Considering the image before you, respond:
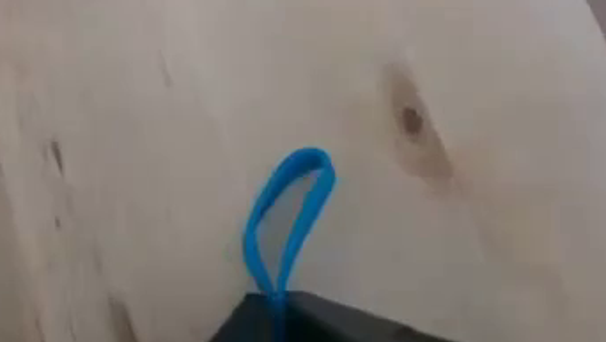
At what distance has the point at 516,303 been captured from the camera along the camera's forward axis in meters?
0.095

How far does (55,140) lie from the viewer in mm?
84

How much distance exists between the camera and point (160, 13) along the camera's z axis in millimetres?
93

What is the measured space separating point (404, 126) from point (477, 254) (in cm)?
2.4

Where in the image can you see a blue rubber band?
[284,231]

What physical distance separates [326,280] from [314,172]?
17mm

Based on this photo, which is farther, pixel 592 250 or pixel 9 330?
pixel 592 250

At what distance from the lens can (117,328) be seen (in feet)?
0.263

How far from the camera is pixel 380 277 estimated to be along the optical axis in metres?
0.092

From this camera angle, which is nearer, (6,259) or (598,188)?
(6,259)

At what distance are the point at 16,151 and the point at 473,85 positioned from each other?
75mm

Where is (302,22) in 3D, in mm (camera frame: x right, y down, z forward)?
(-1, -24, 98)

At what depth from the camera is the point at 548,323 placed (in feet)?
0.315

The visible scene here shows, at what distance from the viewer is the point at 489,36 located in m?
0.105

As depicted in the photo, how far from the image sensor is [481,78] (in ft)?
0.338

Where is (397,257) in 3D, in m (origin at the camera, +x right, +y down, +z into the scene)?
(0.015, 0.014, 0.093)

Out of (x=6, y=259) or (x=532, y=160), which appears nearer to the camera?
(x=6, y=259)

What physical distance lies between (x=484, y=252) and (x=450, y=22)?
0.130 ft
